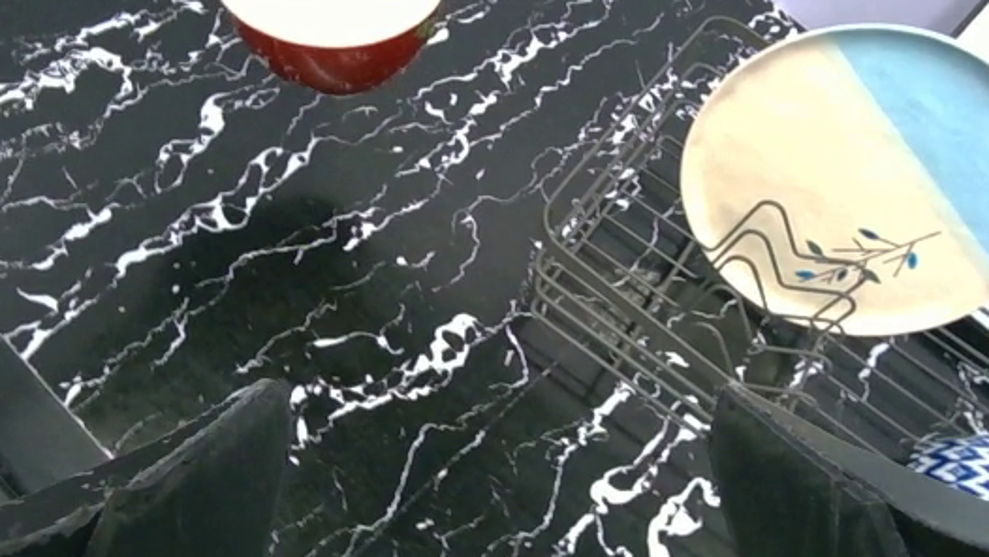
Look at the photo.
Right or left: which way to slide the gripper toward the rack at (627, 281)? right
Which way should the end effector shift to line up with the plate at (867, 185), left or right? right
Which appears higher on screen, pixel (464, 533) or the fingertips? the fingertips
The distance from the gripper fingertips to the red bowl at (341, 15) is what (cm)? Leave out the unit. 30.5
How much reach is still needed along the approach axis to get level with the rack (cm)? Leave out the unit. 25.9
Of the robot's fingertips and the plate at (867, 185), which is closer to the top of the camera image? the plate at (867, 185)
